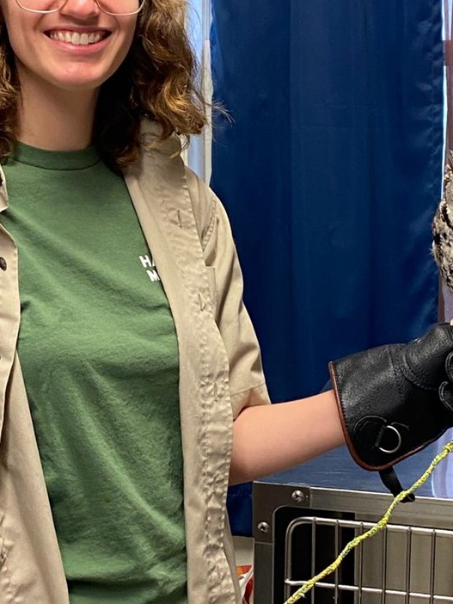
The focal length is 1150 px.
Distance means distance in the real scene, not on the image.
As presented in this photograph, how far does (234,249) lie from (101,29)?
32 cm

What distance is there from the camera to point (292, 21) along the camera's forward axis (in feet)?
6.82

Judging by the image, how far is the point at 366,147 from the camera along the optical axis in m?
2.10

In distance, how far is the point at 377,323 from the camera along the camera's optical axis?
2.15m

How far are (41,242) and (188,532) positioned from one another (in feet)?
1.10

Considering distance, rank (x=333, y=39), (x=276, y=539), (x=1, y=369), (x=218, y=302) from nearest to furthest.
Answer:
1. (x=1, y=369)
2. (x=218, y=302)
3. (x=276, y=539)
4. (x=333, y=39)

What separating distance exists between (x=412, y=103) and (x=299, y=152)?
22 cm

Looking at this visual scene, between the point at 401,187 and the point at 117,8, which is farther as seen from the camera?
the point at 401,187

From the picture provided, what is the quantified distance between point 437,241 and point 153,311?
34cm

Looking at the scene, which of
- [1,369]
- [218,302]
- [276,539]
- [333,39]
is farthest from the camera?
[333,39]

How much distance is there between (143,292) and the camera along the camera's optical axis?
1.18 meters

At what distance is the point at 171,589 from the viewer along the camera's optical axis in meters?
1.18

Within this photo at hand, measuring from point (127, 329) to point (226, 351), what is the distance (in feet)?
0.54

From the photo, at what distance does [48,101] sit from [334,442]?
49cm

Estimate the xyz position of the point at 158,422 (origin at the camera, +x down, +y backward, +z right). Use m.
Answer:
(0.12, -1.18, -0.07)

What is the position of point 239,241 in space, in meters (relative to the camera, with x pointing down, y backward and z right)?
(-0.12, -2.18, 0.02)

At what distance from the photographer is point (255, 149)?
84.9 inches

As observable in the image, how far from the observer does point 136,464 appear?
3.80ft

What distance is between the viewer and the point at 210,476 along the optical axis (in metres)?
1.21

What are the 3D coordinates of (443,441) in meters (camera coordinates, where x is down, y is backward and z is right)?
(0.21, -1.73, 0.33)

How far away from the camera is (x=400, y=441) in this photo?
49.9 inches

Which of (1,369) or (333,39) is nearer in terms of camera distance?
(1,369)

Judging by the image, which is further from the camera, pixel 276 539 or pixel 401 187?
pixel 401 187
